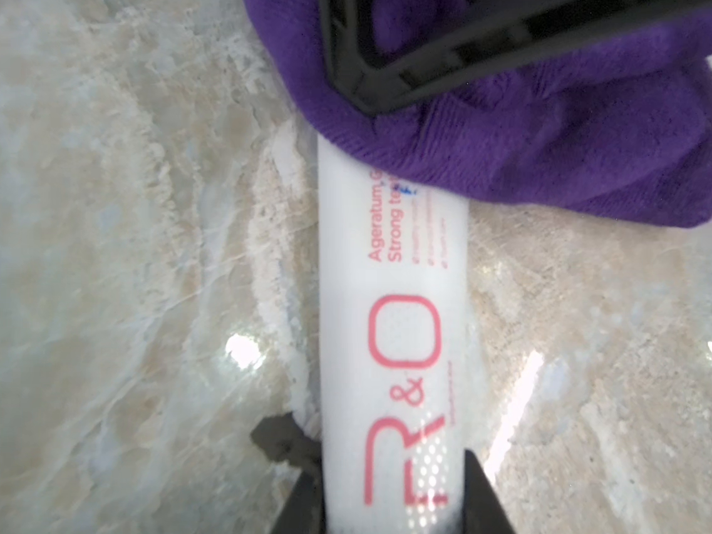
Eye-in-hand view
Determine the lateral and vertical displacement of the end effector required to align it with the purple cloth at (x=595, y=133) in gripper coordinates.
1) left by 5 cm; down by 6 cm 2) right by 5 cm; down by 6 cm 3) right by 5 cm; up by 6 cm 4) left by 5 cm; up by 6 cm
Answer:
3
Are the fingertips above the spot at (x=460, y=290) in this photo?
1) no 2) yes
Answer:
1
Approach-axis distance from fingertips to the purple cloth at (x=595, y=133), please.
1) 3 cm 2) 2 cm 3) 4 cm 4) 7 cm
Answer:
3
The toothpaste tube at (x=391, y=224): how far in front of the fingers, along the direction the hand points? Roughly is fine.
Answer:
2 cm
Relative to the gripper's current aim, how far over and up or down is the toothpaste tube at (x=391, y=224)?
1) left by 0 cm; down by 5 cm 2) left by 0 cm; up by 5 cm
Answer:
2
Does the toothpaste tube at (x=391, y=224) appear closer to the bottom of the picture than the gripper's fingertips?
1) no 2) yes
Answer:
1
